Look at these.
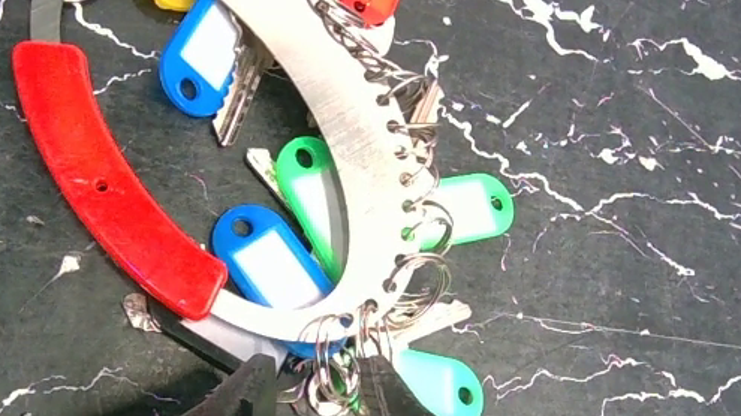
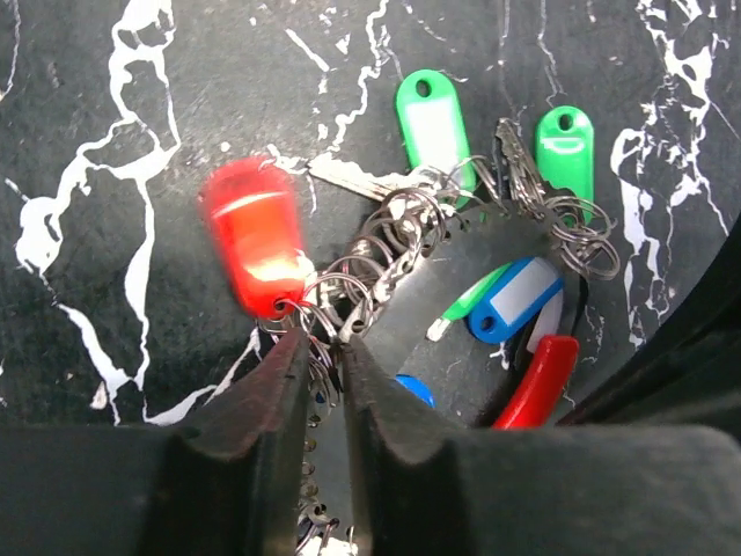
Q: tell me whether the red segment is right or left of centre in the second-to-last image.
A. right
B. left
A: B
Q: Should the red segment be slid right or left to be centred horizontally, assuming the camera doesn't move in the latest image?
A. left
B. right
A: A
